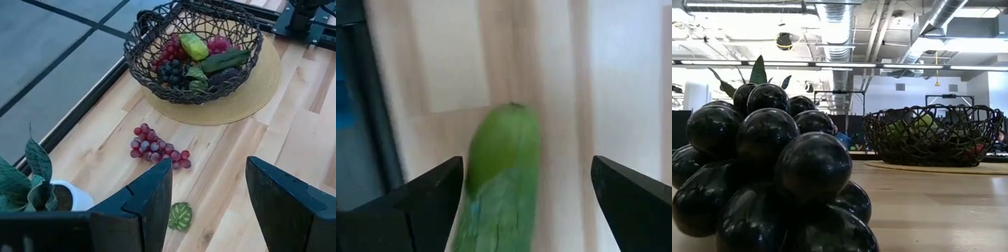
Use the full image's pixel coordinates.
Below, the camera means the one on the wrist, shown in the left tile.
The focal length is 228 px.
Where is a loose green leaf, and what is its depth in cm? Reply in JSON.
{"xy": [180, 216], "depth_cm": 41.1}
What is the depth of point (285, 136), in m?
0.48
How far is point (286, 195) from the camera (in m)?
0.07
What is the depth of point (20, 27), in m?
2.20
